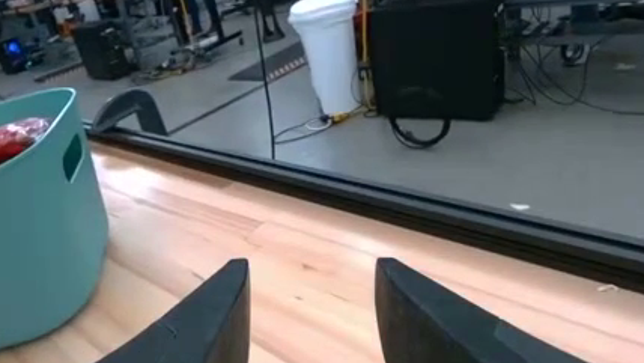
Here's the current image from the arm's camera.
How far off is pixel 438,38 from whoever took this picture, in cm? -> Its depth is about 217 cm.
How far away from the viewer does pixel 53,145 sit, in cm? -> That's 28 cm.
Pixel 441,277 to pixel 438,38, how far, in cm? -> It's about 204 cm.
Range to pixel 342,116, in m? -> Maybe 2.67 m.
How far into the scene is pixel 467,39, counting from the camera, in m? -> Estimated at 2.15 m.
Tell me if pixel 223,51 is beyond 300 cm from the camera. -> Yes
